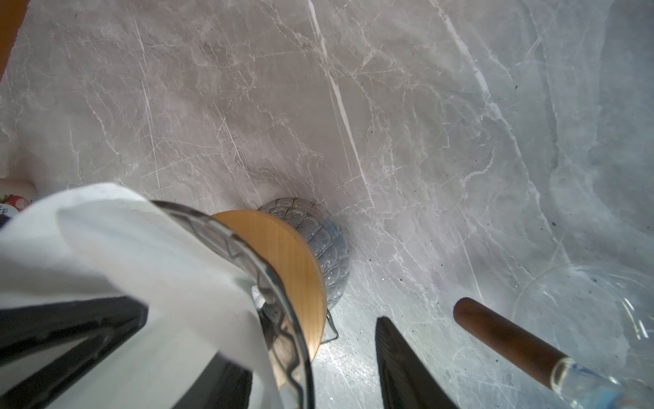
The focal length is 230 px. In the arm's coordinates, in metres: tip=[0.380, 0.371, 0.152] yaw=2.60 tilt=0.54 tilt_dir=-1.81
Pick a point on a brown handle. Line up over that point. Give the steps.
Brown handle: pixel (516, 344)
Going straight down, the gripper lands at: (316, 328)
Error right in the image ≈ 0.112 m
Error up in the image ≈ -0.032 m
Image right, in the arm's axes = (cos(yaw), sin(yaw)) = (cos(2.60), sin(2.60)) = (-0.857, 0.516)
Image up, in the arm's axes = (-sin(yaw), cos(yaw)) = (-0.516, -0.857)
Move = error right × image right + error up × image up = 0.112 × (-0.857, 0.516) + (-0.032) × (-0.516, -0.857) = (-0.079, 0.085) m
Goal = tip + move = (0.380, 0.371) + (-0.079, 0.085) = (0.301, 0.456) m
Distance to move = √((-0.079)² + 0.085²) = 0.116 m
Already lined up (within 0.02 m)? 0.116 ≥ 0.02, so no
